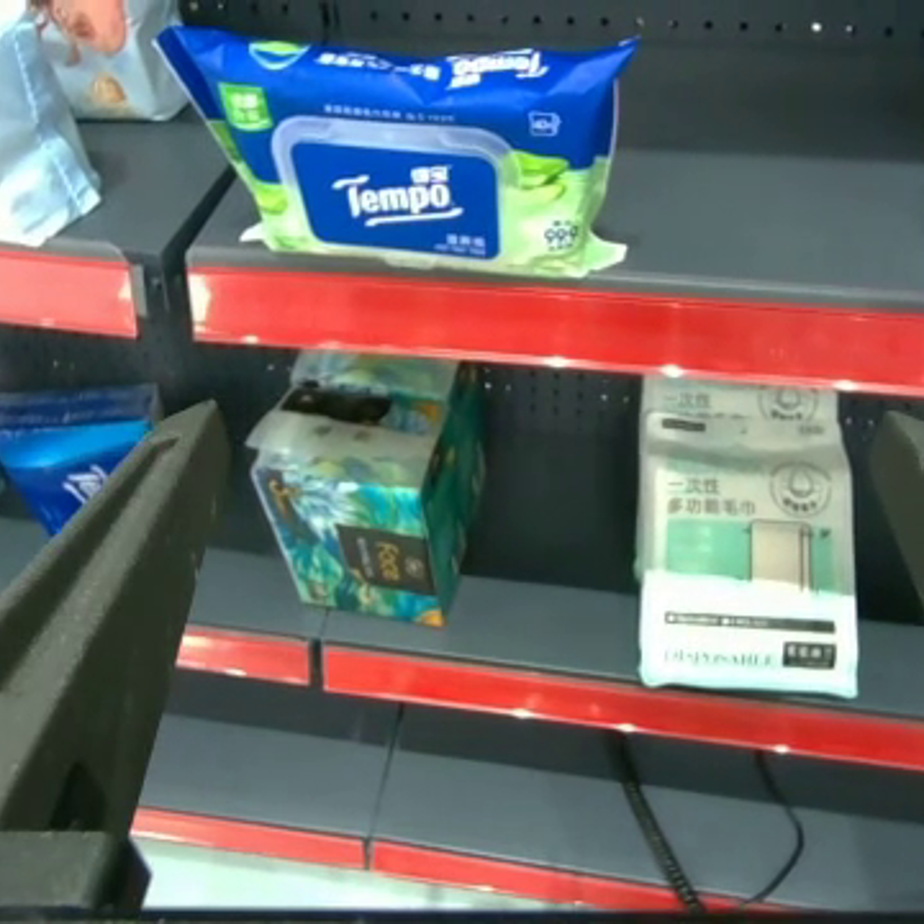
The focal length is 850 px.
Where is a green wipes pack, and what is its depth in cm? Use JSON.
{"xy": [422, 162], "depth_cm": 35.6}
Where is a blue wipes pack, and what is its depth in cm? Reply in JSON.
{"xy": [62, 435], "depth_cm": 68.4}
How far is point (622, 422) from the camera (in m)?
0.789
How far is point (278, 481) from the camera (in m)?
0.598
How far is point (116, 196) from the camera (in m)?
0.458
